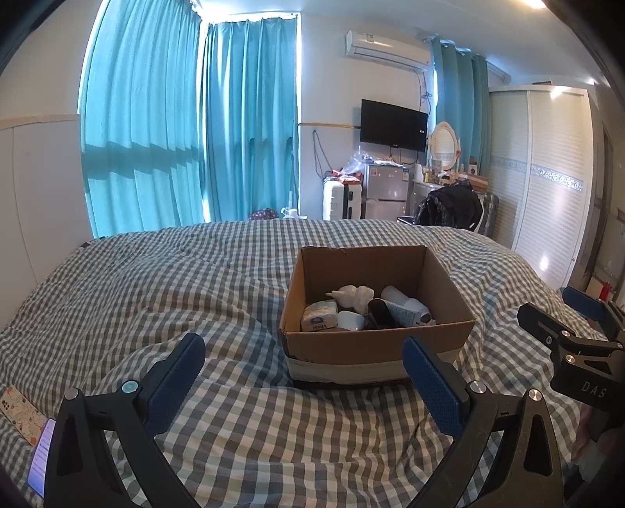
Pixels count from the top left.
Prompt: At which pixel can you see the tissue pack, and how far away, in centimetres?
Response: (319, 315), 32.7 cm

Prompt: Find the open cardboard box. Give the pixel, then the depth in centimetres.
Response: (374, 344), 22.5 cm

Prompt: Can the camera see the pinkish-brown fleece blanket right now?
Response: no

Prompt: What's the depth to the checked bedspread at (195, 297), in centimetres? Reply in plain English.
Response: Looks like 35.6 cm.

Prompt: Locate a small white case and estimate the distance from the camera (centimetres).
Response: (350, 320), 35.0 cm

